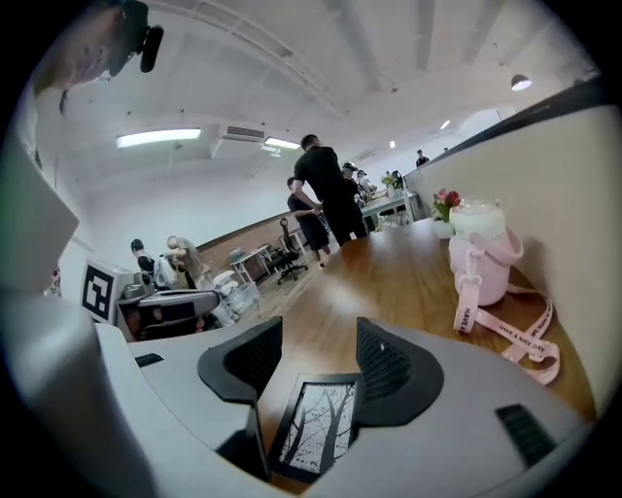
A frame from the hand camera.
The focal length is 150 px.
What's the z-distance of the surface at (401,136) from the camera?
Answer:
3.60 metres
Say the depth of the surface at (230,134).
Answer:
1.85 metres
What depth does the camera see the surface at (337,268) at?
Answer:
0.58 metres
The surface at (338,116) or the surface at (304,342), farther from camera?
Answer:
the surface at (338,116)
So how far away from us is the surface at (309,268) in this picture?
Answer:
2.93 metres
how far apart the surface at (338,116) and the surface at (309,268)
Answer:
4.27 metres
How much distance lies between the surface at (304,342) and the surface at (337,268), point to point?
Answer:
0.33 metres
